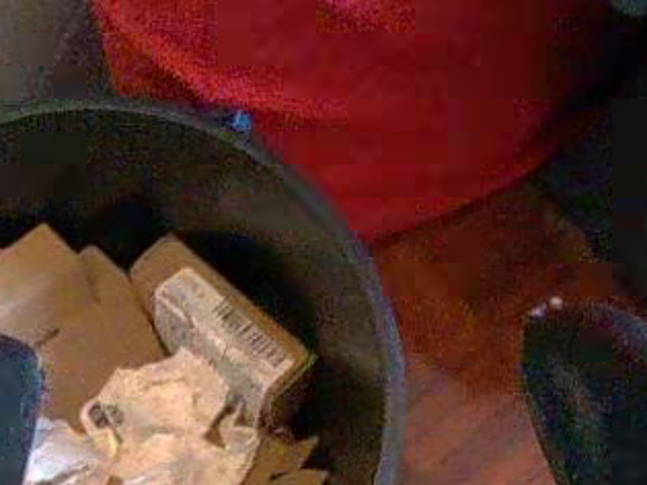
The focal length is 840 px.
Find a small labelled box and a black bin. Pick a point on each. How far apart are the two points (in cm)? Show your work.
Small labelled box: at (226, 336), depth: about 51.5 cm
Black bin: at (81, 409), depth: about 51.2 cm
Difference across the image: about 10.0 cm
Depth difference = 51.5 - 51.2 = 0.3 cm
Distance = sqrt(difference across the image^2 + depth difference^2) = sqrt(10.0^2 + 0.3^2) = 10.0 cm
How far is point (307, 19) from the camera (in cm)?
38.1
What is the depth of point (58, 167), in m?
0.452
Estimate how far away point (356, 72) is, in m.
0.440
